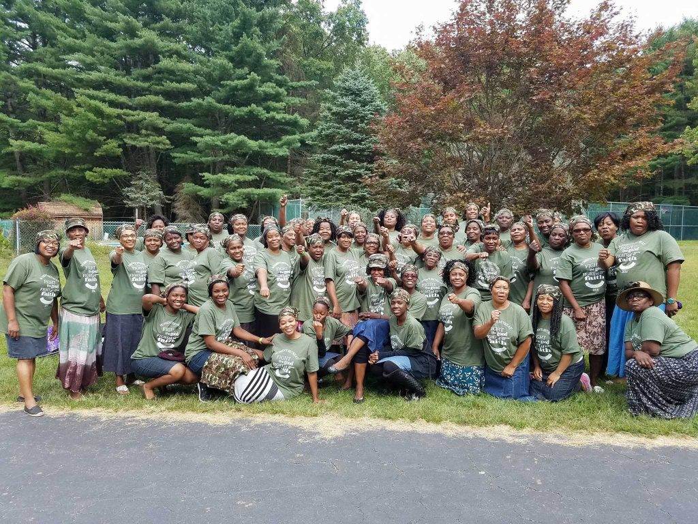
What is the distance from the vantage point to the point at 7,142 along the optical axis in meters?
26.9

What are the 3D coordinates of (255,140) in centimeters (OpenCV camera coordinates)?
(-461, -594, 2439)

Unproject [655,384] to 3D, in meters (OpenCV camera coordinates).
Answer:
(2.88, 1.15, 4.67)

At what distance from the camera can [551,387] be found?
17.0ft

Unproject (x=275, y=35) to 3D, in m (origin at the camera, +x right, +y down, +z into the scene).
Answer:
(-4.26, -13.13, 28.84)

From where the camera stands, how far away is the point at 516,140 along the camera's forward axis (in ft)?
37.4

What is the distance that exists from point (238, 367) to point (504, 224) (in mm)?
3873

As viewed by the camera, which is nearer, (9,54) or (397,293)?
(397,293)

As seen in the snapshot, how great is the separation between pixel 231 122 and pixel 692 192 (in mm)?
30887

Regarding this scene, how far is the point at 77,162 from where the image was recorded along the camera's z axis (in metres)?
26.8

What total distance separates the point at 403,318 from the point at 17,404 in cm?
424

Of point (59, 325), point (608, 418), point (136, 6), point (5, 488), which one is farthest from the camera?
point (136, 6)

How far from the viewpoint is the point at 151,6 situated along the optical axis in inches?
996

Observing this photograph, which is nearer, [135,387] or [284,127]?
[135,387]

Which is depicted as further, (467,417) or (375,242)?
(375,242)

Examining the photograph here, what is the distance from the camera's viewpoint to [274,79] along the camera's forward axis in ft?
79.3

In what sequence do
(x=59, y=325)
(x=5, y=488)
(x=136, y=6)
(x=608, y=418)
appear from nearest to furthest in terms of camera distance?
(x=5, y=488), (x=608, y=418), (x=59, y=325), (x=136, y=6)

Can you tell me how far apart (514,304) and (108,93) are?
24.6m

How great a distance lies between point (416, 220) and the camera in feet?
62.4

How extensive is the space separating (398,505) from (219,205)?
76.4ft

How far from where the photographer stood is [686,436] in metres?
4.37

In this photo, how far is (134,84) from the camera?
78.5 feet

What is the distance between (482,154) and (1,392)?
1041 centimetres
